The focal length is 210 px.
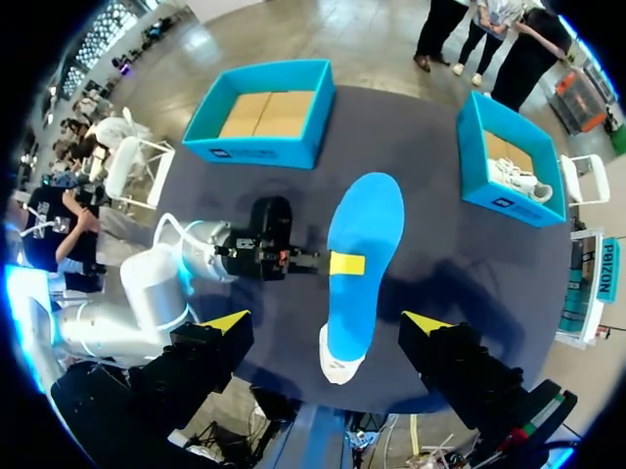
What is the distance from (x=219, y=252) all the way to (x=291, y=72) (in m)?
0.568

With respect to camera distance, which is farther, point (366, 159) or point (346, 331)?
point (366, 159)

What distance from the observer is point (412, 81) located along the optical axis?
4.327ft

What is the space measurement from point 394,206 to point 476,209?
1.289ft

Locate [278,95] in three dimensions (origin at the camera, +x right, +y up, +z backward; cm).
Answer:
(-16.3, 48.8, -55.3)

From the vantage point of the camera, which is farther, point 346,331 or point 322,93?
point 322,93

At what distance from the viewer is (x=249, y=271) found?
246 millimetres

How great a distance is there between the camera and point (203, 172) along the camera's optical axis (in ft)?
1.848

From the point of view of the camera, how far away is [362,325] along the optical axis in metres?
0.239

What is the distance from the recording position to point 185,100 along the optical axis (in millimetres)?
1657

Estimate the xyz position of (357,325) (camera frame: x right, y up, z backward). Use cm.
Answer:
(3.8, -10.7, -24.0)

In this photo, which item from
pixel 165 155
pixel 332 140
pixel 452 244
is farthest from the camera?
pixel 165 155

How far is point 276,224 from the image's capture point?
0.261 meters

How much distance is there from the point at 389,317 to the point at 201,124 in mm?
756

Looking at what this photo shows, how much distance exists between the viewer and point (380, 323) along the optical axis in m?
0.461

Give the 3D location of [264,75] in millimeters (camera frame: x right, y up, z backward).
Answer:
(-196, 518, -472)

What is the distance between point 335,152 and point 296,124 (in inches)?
6.14

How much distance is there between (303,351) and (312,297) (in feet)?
0.492

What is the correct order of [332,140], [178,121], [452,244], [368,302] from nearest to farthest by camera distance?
[368,302] < [452,244] < [332,140] < [178,121]

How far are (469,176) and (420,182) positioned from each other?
0.140 metres

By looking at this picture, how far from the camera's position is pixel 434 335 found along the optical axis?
0.075 m

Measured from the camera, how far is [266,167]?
53.4 cm
